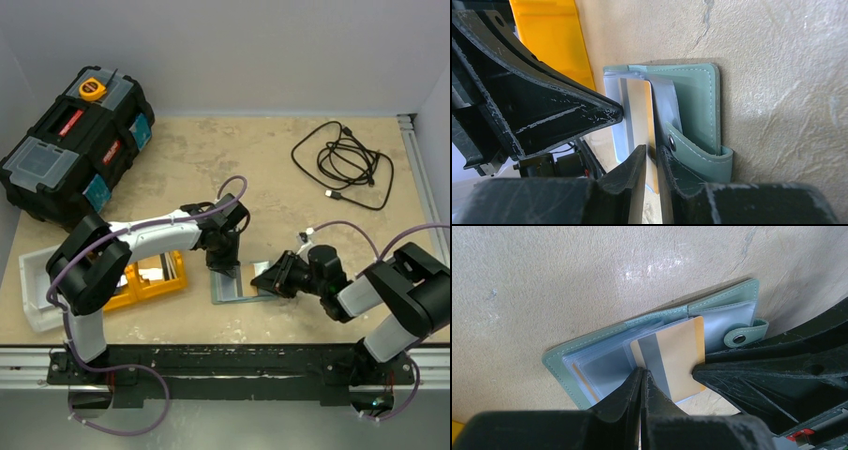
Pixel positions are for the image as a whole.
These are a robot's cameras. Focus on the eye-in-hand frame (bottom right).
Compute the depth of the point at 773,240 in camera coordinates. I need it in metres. Somewhere near 0.134 metres.
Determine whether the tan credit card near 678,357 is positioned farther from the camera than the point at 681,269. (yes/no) yes
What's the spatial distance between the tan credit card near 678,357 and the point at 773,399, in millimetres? 77 millimetres or so.
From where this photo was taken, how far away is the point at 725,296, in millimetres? It's about 143 millimetres away.
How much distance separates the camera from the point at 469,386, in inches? The depth is 5.0 inches.
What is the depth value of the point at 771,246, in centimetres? I'd estimate 13.7 centimetres.
